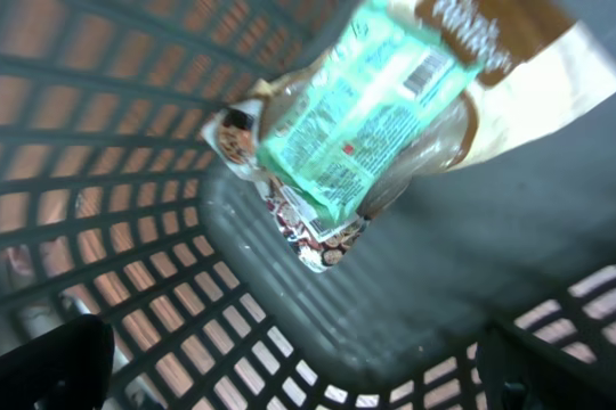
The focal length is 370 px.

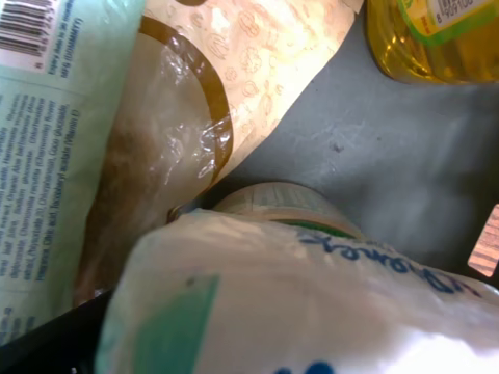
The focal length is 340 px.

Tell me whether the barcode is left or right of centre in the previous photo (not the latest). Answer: Right.
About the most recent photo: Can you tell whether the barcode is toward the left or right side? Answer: Left.
